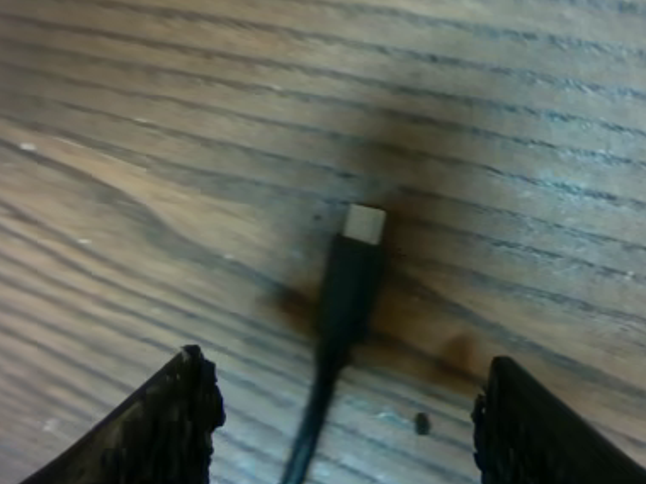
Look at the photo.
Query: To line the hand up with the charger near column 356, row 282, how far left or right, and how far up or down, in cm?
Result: 0.1 centimeters left, 0.2 centimeters up
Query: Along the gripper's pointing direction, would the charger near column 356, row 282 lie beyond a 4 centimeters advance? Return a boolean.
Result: false
